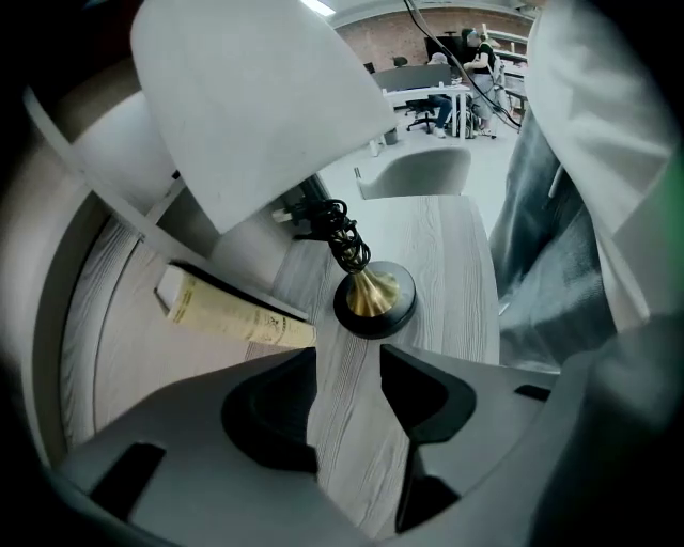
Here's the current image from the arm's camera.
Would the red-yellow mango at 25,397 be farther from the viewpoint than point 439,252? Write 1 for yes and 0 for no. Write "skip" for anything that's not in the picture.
skip

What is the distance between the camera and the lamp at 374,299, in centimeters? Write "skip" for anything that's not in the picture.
23.6cm

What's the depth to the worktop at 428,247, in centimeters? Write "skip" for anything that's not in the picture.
28.5cm

